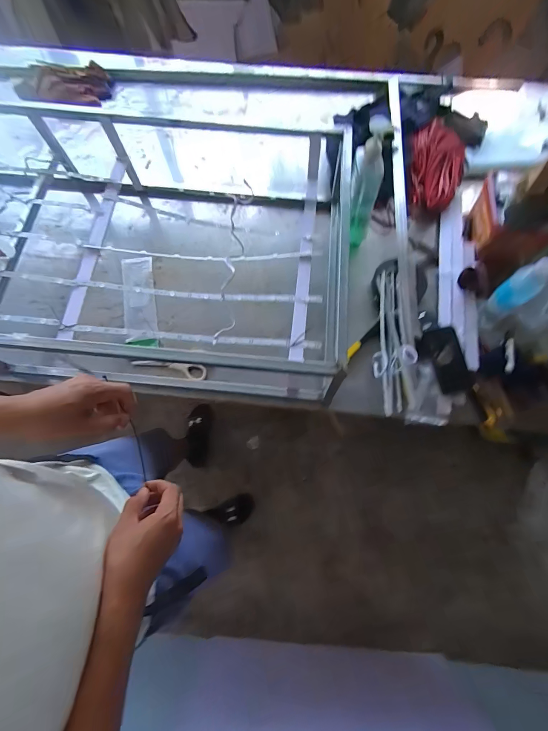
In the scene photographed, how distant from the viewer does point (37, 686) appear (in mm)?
223

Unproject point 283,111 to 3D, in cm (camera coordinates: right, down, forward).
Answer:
(4.0, -85.6, 111.6)

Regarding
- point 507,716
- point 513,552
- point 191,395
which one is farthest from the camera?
point 513,552

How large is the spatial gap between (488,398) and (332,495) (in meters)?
0.776

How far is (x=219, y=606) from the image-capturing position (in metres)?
1.164

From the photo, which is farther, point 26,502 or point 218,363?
point 218,363

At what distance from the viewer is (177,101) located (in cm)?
110.2

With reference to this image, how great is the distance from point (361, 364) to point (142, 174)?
0.924 m

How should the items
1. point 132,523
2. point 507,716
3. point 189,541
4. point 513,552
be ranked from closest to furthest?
1. point 132,523
2. point 189,541
3. point 507,716
4. point 513,552

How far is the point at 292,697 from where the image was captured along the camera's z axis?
0.870 m

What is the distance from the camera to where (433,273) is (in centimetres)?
82.2

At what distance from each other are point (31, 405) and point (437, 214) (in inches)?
42.94

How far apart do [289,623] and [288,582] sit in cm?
13.8

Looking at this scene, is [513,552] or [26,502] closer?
[26,502]

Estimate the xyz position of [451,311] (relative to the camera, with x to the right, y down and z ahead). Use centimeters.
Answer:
(44.8, -12.9, 76.2)

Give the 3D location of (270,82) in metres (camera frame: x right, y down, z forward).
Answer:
(-0.006, -0.937, 1.104)

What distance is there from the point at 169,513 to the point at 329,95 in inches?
52.73

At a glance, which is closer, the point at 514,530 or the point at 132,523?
the point at 132,523

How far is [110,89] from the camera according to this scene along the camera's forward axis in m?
1.100

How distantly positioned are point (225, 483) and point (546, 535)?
55.25 inches

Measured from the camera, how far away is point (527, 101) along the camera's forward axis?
100.9cm

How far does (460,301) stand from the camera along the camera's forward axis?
2.502 ft

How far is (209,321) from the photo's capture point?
0.833 meters
